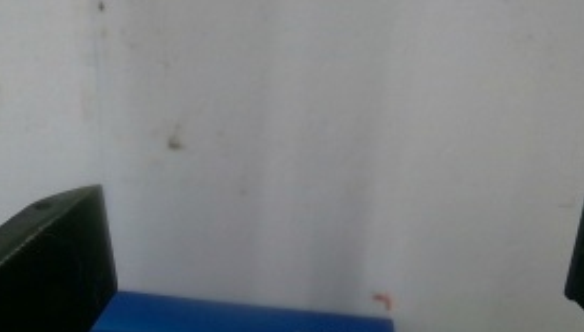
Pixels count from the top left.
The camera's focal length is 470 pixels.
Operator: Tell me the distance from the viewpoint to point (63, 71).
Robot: Approx. 24.1 cm.
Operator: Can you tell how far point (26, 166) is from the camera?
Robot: Approx. 25.3 cm.
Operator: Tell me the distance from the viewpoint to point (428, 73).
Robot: Approx. 22.1 cm.
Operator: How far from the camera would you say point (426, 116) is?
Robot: Approx. 22.4 cm.
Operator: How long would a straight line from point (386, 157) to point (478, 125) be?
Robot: Approx. 4.6 cm.
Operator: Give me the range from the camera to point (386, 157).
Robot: Approx. 23.0 cm.
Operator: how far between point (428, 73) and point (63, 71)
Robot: Approx. 18.3 cm.
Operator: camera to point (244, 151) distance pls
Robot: Approx. 23.7 cm.
